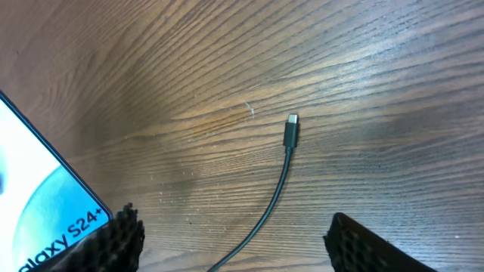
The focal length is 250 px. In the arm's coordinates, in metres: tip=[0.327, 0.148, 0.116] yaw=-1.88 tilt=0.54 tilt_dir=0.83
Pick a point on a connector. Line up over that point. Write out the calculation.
Connector: pixel (291, 131)
Going straight down, the gripper lands at: (313, 150)
Offset right in the image ≈ -0.017 m
Offset up in the image ≈ 0.014 m
Image right, in the arm's axes = (cos(yaw), sin(yaw)) = (cos(-1.88), sin(-1.88)) = (-0.304, -0.953)
Image up, in the arm's axes = (-sin(yaw), cos(yaw)) = (0.953, -0.304)
Move = offset right · image right + offset up · image up = -0.017 · (-0.304, -0.953) + 0.014 · (0.953, -0.304) = (0.019, 0.012) m
Goal = tip + move = (0.327, 0.148) + (0.019, 0.012) = (0.346, 0.160) m
Distance to move = √(0.019² + 0.012²) = 0.022 m
Lined up before the move (within 0.02 m)? 0.022 ≥ 0.02, so no
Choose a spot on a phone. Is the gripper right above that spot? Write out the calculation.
Phone: pixel (54, 211)
Going straight down, the gripper lands at: (313, 150)
Offset right in the image ≈ -0.150 m
Offset up in the image ≈ -0.036 m
Image right, in the arm's axes = (cos(yaw), sin(yaw)) = (cos(-1.88), sin(-1.88)) = (-0.304, -0.953)
Image up, in the arm's axes = (-sin(yaw), cos(yaw)) = (0.953, -0.304)
Move = offset right · image right + offset up · image up = -0.150 · (-0.304, -0.953) + (-0.036) · (0.953, -0.304) = (0.011, 0.154) m
Goal = tip + move = (0.327, 0.148) + (0.011, 0.154) = (0.338, 0.302) m
Distance to move = √(0.011² + 0.154²) = 0.154 m
Lined up (within 0.02 m)? 0.154 ≥ 0.02, so no
